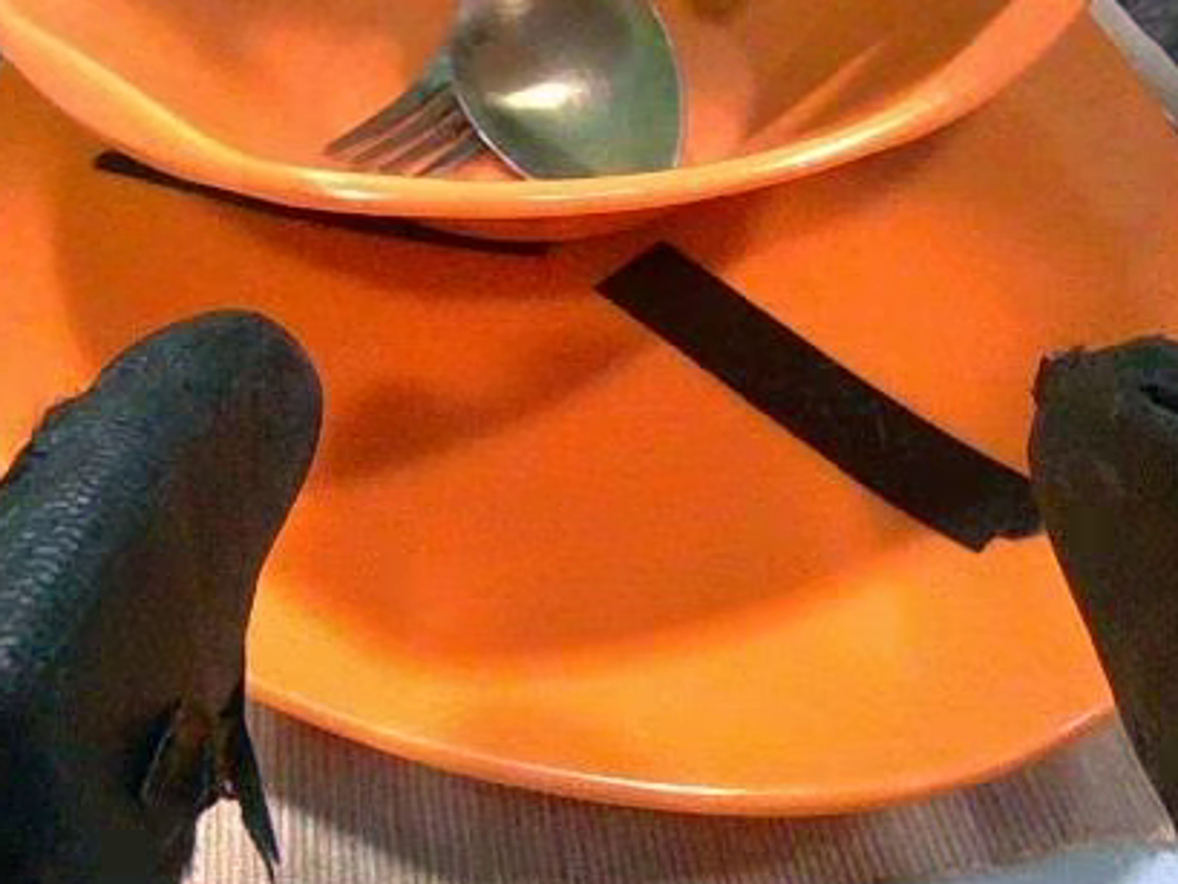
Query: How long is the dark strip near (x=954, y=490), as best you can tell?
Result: Roughly 7.3 cm.
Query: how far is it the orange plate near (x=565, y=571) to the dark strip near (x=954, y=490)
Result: Roughly 5.4 cm.
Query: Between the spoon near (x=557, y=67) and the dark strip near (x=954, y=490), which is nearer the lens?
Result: The dark strip.
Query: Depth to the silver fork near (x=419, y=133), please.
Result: Roughly 20.8 cm.
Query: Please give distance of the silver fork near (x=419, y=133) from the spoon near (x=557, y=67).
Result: Roughly 2.7 cm.
